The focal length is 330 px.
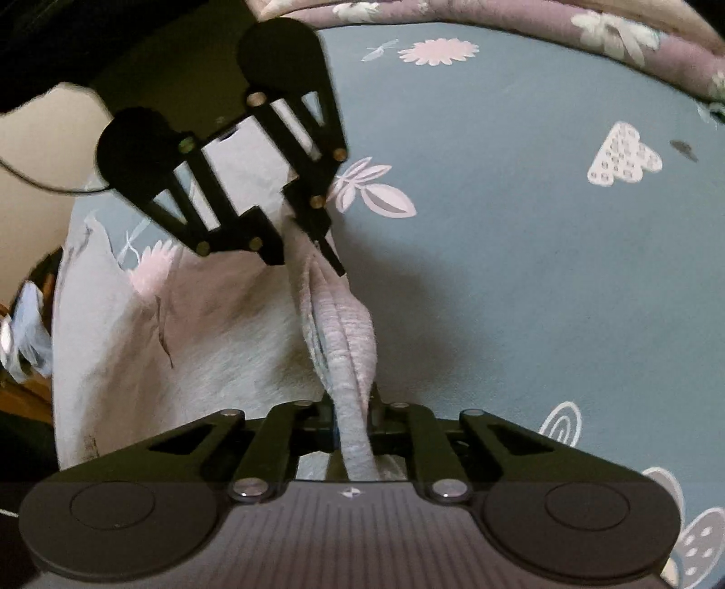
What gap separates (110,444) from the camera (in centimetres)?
28.9

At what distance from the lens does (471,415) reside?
0.288 ft

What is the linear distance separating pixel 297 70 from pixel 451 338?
7.82 inches

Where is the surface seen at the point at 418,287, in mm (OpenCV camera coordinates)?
(50, -17, 253)

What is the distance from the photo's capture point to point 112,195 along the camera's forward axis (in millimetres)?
689

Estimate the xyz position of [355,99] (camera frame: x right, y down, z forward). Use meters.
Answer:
(0.005, -0.324, 0.446)

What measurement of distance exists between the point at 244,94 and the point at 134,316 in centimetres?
33.5

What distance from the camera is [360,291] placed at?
0.882ft

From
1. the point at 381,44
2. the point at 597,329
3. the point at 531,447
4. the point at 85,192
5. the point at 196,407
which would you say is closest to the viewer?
the point at 531,447

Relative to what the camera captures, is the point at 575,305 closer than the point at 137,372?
Yes

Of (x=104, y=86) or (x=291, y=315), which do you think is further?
(x=291, y=315)

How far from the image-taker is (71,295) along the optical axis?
0.51m

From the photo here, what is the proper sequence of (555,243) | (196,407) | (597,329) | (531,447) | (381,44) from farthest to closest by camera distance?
(381,44)
(196,407)
(555,243)
(597,329)
(531,447)

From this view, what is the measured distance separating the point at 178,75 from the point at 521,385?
10.67 inches

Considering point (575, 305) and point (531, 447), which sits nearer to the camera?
point (531, 447)

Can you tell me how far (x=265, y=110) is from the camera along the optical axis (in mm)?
165

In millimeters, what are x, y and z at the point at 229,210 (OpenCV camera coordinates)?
(-73, -59, 186)

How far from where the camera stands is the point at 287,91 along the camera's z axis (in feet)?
0.54

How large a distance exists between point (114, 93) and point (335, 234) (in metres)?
0.23

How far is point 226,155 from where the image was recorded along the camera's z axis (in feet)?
1.62

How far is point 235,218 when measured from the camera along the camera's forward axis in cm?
19.1

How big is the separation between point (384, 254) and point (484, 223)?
0.292 feet

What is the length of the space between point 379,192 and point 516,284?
161 millimetres
